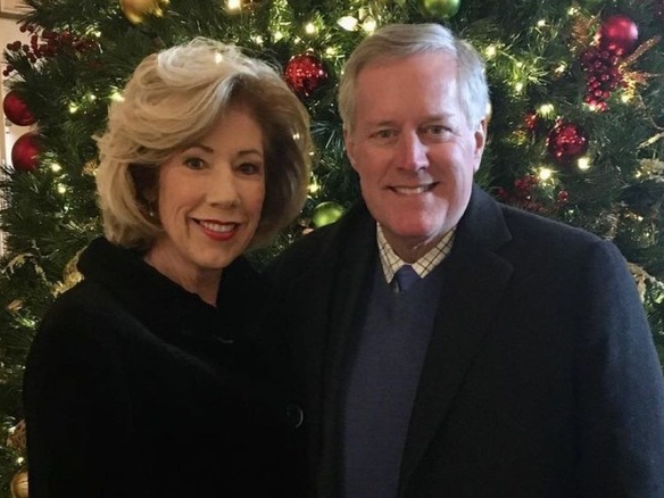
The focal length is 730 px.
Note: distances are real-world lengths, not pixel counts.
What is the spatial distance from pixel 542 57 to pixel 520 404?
94 centimetres

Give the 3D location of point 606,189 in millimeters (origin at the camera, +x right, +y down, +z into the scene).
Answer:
(665, -145, 1772)

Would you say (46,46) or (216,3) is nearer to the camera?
(216,3)

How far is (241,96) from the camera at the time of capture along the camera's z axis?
4.15 ft

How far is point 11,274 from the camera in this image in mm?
2177

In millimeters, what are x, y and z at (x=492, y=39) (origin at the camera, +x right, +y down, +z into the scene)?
(373, -486, 1692)

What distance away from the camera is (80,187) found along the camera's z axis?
187 cm

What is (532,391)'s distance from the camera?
1.10 metres

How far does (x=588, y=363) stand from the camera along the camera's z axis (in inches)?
42.6

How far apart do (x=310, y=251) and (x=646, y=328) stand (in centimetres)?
65

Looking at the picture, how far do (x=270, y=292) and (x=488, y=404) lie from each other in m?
0.49

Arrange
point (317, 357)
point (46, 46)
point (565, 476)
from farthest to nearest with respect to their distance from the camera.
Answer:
point (46, 46) > point (317, 357) > point (565, 476)

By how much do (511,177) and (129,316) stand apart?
105 cm

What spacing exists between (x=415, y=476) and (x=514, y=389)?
203 mm

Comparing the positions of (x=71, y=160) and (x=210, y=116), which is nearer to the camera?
(x=210, y=116)

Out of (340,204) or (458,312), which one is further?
(340,204)

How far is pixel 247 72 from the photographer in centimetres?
125

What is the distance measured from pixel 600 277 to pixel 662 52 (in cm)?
118

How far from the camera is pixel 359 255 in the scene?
4.48 ft

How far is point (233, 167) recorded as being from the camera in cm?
126

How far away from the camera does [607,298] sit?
1095 millimetres

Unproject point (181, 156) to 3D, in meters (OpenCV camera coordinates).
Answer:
(-0.25, -0.16, 1.21)

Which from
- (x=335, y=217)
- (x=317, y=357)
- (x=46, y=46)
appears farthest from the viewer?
(x=46, y=46)
